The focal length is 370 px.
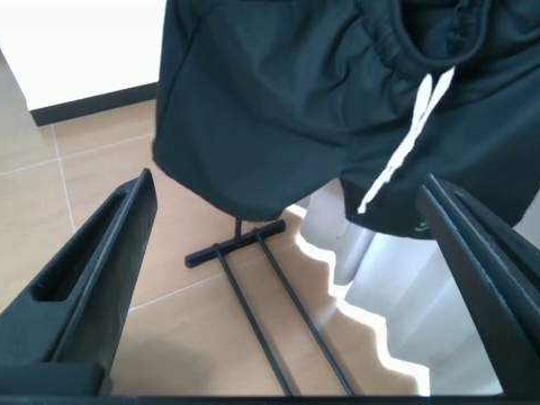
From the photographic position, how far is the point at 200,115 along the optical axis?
49.6 cm

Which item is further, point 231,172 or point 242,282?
point 242,282

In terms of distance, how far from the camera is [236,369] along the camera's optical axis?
1095 millimetres

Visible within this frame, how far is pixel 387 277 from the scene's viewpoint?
103.7 centimetres

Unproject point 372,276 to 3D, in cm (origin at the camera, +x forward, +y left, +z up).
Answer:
(107.2, -30.2, -21.6)

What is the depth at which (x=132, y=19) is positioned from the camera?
1.57 meters

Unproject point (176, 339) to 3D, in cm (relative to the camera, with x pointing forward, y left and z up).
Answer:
(113.7, 29.6, -43.1)

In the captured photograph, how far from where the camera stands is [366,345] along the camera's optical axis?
1.18 metres

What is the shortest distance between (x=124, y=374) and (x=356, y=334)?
0.73 meters

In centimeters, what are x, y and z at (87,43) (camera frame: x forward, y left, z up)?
(155.2, 79.3, 69.1)

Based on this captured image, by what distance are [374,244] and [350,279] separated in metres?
0.26

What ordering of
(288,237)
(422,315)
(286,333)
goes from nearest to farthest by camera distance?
(422,315) < (286,333) < (288,237)

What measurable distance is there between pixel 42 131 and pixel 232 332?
4.354 ft

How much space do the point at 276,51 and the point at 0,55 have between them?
240.1 cm

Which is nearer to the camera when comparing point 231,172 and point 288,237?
point 231,172

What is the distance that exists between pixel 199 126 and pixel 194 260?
2.827 ft

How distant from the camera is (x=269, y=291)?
1270 mm

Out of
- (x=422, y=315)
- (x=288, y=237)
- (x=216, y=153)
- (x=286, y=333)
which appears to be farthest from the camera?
(x=288, y=237)

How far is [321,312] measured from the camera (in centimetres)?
124.2

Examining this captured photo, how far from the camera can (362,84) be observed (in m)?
0.40

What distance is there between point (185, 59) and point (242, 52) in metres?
0.09

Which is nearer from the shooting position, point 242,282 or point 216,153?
point 216,153

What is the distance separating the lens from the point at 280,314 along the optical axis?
1.22m
